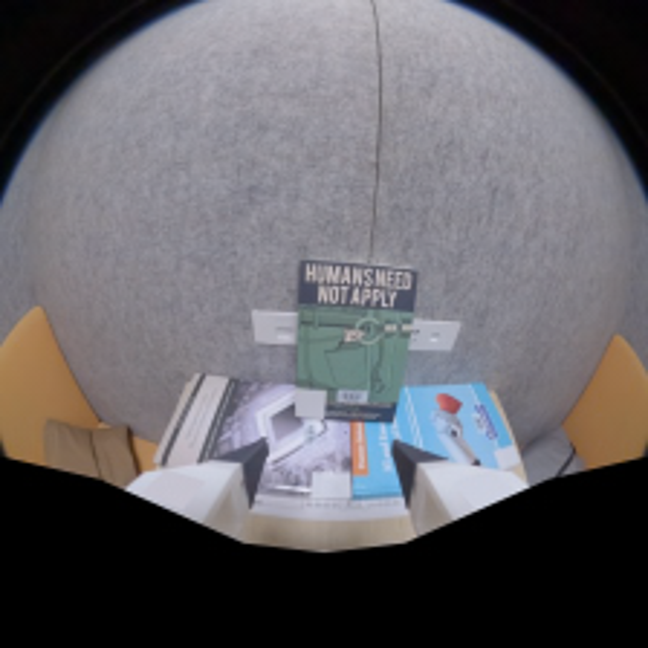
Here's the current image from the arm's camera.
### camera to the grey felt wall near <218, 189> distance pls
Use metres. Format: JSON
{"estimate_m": 0.249}

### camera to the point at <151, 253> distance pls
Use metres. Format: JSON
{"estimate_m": 0.287}

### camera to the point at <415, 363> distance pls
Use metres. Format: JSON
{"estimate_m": 0.367}

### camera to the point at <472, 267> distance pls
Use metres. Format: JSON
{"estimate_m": 0.287}

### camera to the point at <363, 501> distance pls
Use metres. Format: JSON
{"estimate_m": 0.242}

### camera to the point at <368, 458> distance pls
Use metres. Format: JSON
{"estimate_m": 0.282}

